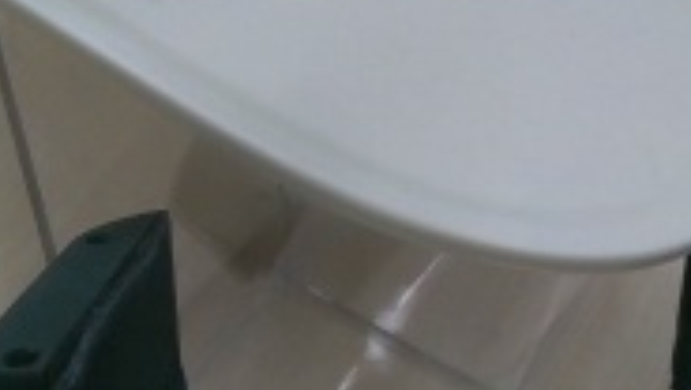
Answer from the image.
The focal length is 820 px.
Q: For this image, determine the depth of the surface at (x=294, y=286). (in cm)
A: 22.0 centimeters
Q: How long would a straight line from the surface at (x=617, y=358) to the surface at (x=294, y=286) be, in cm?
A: 8.8 centimeters
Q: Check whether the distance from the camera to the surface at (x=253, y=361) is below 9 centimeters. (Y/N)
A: N
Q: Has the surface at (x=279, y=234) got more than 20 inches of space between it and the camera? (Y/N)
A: N
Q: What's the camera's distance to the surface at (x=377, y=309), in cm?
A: 21.8 centimeters
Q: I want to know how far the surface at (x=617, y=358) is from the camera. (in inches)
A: 8.5 inches
